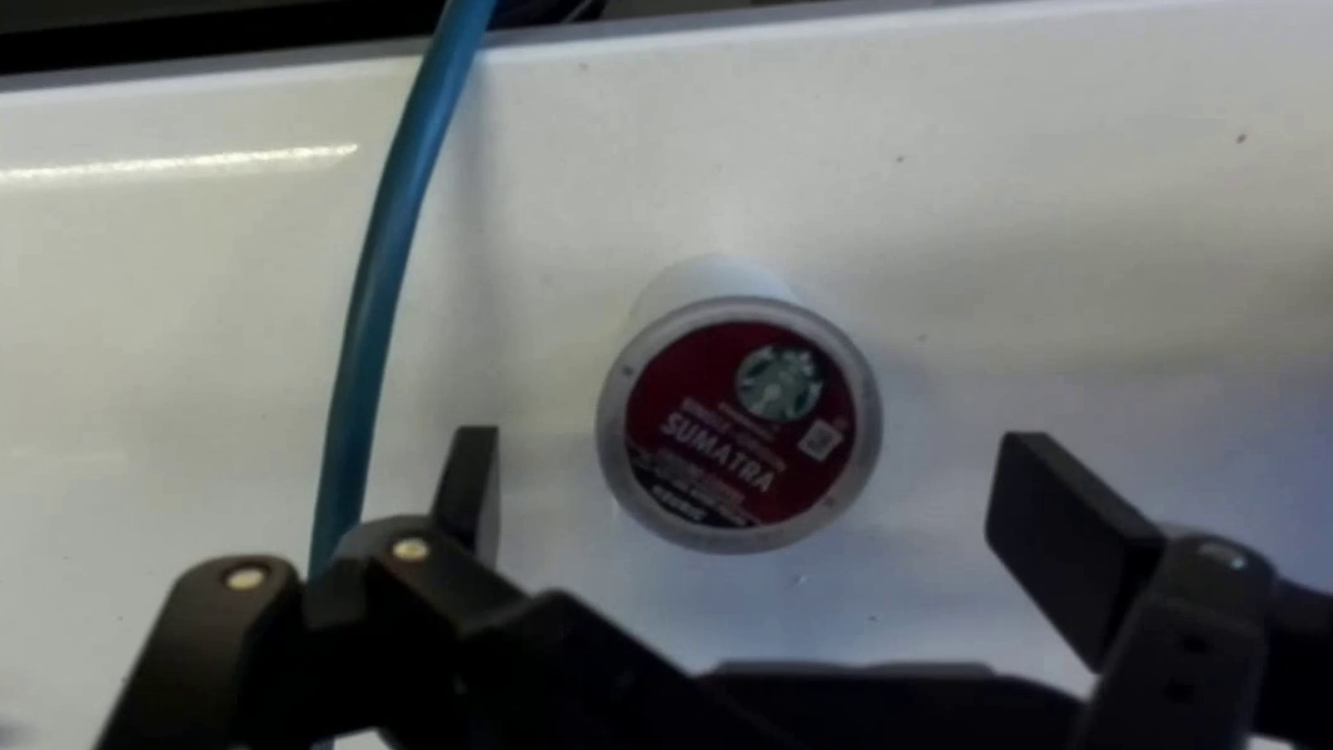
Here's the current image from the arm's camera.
> Width across the dark red lid at (x=742, y=426), please.
1.9 inches
> Camera-to-dark red lid at (x=742, y=426) range?
6.2 inches
